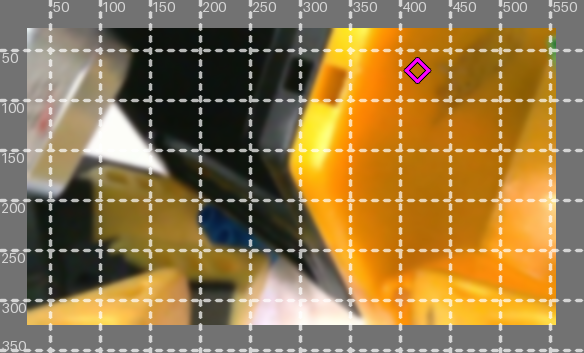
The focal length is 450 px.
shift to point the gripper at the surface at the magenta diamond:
2.3 cm to the right, then 4.1 cm up
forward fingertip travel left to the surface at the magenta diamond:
2.0 cm
